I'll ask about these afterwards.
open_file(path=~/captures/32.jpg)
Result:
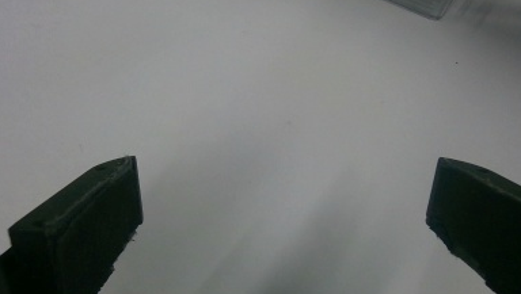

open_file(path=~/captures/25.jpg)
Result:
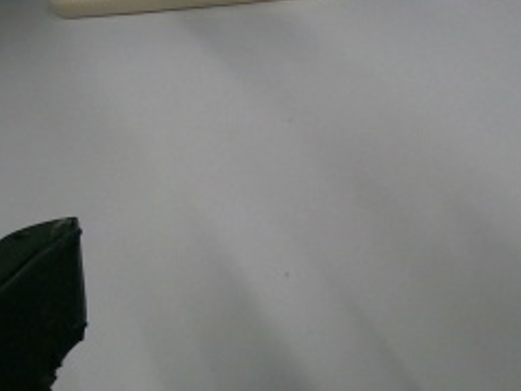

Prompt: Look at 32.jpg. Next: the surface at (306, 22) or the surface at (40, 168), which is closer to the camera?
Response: surface at (40, 168)

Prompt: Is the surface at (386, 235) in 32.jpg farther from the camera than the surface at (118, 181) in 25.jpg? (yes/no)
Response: no

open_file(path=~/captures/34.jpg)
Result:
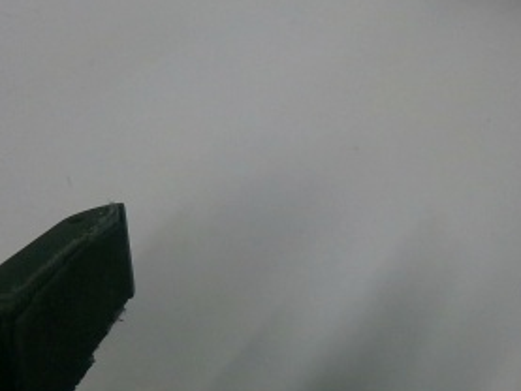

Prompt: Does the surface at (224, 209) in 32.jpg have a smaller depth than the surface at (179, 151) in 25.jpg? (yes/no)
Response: yes

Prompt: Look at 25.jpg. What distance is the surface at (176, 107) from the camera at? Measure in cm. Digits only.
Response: 22.2

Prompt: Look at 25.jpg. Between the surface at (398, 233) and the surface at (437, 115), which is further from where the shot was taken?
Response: surface at (437, 115)

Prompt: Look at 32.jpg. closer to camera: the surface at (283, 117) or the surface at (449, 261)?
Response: surface at (449, 261)

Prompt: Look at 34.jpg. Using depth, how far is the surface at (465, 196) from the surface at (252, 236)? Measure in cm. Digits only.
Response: 9.6

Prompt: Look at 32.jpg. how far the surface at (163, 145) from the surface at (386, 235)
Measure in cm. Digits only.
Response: 13.5

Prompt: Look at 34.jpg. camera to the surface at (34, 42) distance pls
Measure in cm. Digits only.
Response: 23.8

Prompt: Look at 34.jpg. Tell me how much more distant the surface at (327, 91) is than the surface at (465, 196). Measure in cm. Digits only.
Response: 3.9

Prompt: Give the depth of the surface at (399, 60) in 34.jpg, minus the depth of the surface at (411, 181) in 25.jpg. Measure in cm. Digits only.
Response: 5.2

